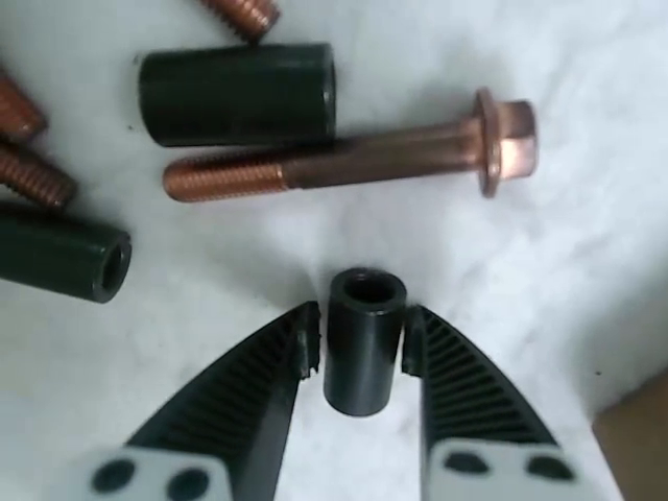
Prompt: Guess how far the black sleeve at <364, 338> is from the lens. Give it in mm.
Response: 107 millimeters

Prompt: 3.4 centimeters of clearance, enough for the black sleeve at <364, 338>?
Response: Yes

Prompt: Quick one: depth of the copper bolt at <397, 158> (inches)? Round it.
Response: 3 inches

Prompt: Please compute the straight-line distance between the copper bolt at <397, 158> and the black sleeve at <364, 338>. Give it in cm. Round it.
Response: 4 centimeters

